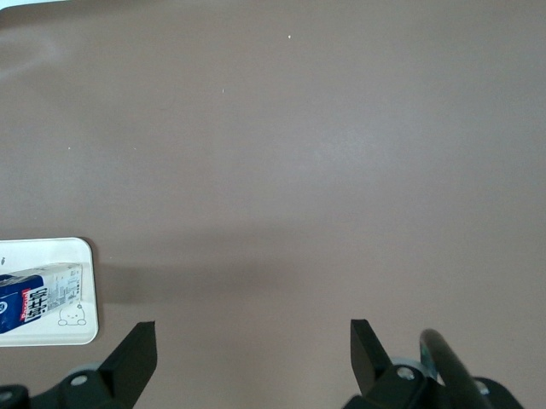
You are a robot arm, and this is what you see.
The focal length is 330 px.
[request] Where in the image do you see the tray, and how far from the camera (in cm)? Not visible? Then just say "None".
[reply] [51, 248], 66 cm
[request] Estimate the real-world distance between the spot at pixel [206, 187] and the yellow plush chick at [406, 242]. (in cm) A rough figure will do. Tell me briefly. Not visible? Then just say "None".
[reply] None
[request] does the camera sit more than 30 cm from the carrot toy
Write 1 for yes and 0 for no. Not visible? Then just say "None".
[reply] None
